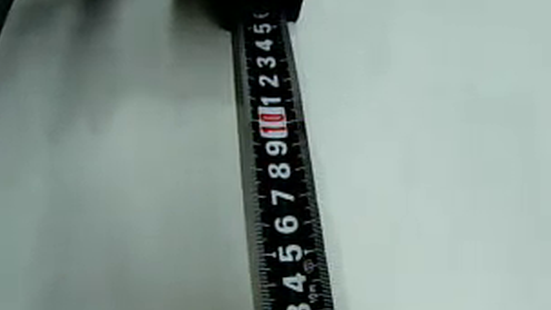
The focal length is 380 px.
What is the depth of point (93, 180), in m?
0.147
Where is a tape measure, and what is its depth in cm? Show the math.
Location: (290, 265)
Edge pixels: (249, 215), (317, 205)
Apparent size = sqrt((317 - 249)**2 + (215 - 205)**2) = 69 px
Real size ~ 2.2 cm
Depth = focal length * real size / apparent size = 380 * 2.2 / 69 = 12.1 cm
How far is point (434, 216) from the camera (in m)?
0.145
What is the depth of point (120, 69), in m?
0.166
